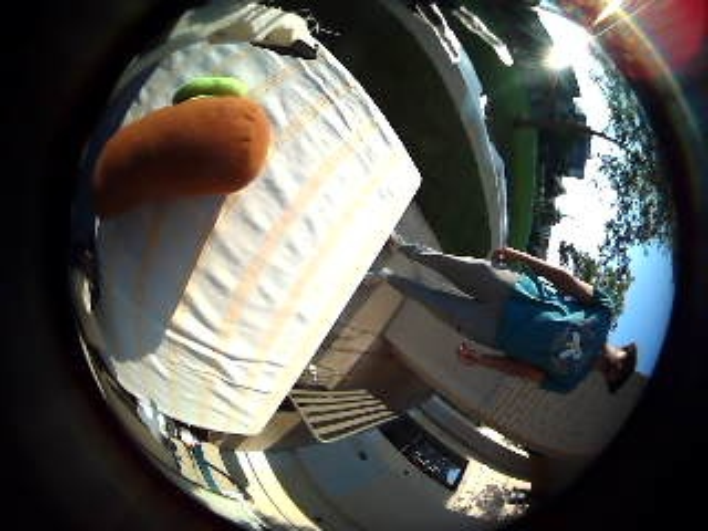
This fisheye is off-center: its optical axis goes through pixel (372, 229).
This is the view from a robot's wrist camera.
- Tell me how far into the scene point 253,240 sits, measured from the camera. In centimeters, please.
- Approximately 16.2 cm.
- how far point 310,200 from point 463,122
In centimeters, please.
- ~245.2 cm
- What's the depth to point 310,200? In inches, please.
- I'd estimate 7.6 in.
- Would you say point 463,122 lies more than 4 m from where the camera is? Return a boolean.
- False
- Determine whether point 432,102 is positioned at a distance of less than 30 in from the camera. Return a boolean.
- False
